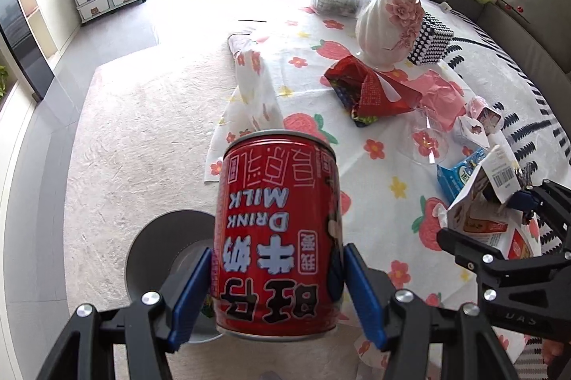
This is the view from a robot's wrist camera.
> Tell me how wide the red milk-drink can at x=277, y=250 is. (Unit: cm) Reply in plain English.
The red milk-drink can at x=277, y=250 is roughly 5.5 centimeters across.
> Of the two, the red milk-drink can at x=277, y=250 and the white vase at x=387, y=28, which one is farther back? Reply in plain English.
In this photo, of the red milk-drink can at x=277, y=250 and the white vase at x=387, y=28, the more distant one is the white vase.
